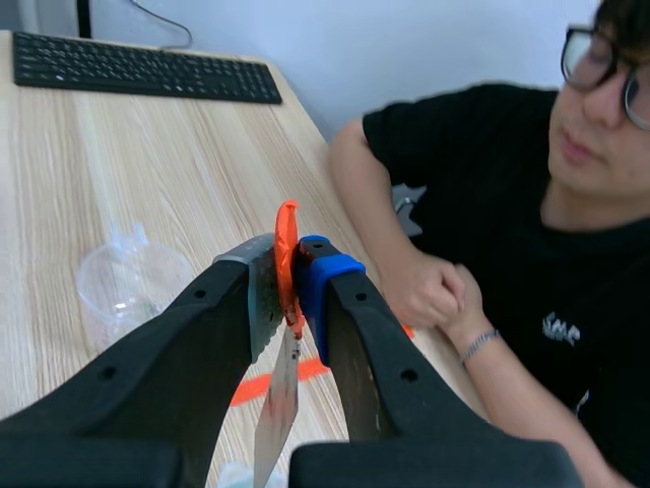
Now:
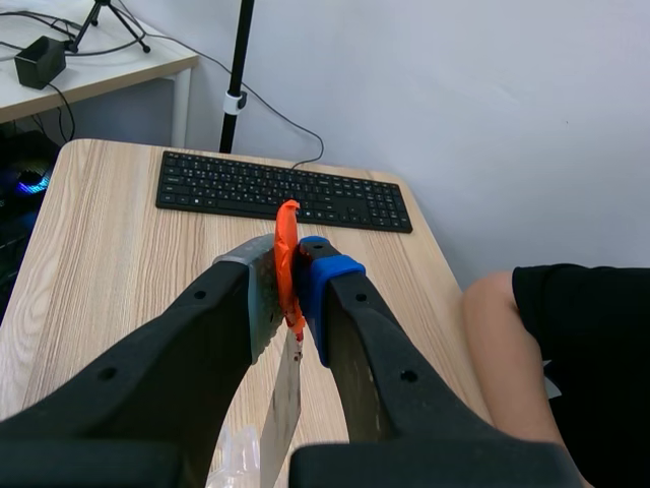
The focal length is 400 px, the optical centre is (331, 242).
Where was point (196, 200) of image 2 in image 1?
[59, 77]
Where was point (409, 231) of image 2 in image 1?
[279, 102]
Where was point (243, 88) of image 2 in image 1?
out of view
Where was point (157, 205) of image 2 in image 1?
[16, 82]
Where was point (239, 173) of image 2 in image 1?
[101, 53]
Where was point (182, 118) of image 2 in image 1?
[29, 17]
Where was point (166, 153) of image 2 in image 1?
[15, 34]
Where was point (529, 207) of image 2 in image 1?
[382, 74]
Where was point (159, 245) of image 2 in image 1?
[27, 118]
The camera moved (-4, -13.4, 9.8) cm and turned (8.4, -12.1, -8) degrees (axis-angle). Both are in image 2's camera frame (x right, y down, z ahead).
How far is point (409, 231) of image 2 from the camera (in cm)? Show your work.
Same point in image 1: (279, 102)
Lens distortion: small
Without the rotation = (279, 102) rotated by (-8.4, 12.1, 8) degrees = (379, 165)
Disparity in y = 165 − 231 = -66 px
Pixels from centre = 165 − 242 = -77 px
Depth = (focal length × move down − pixels from centre × move ahead) / disparity = (400 × (-13.4) − (-77) × 9.8) / (-66) = (-5360 − (-754.6)) / (-66) = -4605.4 / (-66) = 69.8 cm
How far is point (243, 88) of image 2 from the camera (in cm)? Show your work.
Same point in image 1: out of view, so can't triangulate
Depth by eye ≈ 87.2 cm
